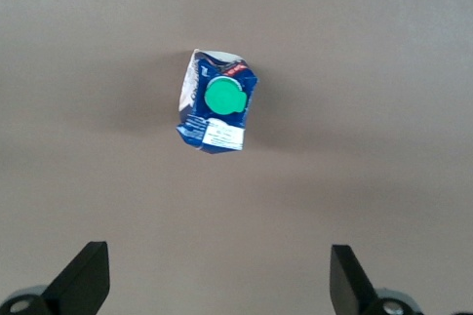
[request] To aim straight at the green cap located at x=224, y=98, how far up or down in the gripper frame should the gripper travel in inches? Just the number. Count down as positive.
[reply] -2.2
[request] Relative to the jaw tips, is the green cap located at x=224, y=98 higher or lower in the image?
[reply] higher
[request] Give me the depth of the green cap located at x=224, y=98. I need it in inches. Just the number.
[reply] 13.2
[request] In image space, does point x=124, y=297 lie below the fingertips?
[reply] yes
